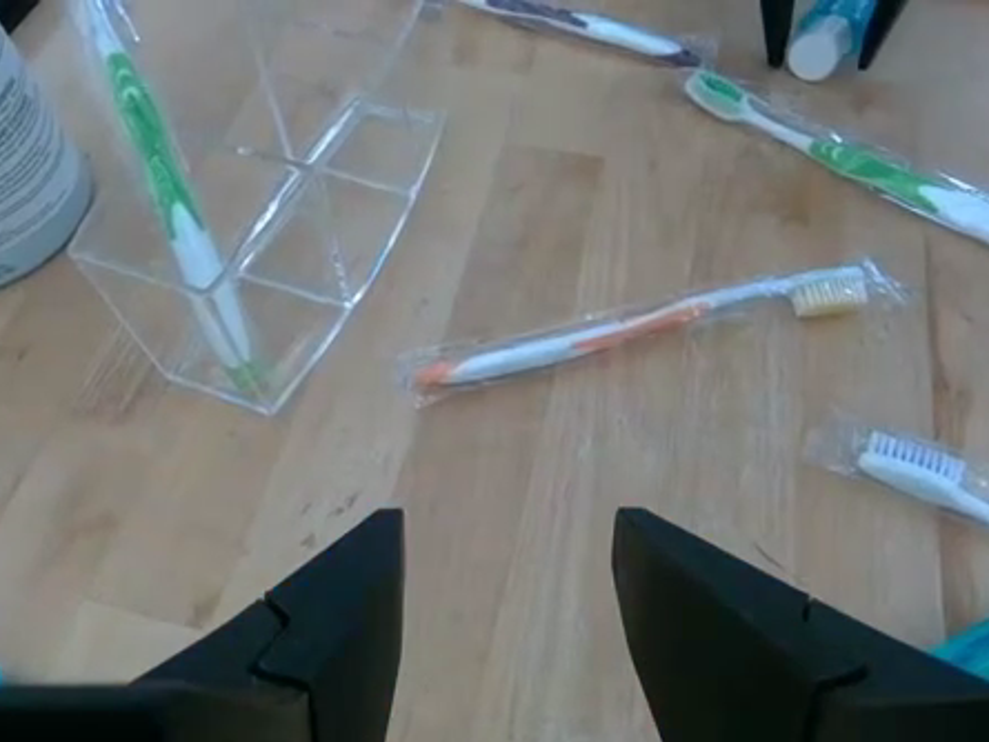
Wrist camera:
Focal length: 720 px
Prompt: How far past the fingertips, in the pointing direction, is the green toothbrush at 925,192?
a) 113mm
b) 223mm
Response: b

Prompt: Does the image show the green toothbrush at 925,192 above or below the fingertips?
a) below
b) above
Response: b

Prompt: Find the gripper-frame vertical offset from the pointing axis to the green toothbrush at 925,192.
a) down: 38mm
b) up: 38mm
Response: b

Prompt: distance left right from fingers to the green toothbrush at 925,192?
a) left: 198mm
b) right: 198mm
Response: b

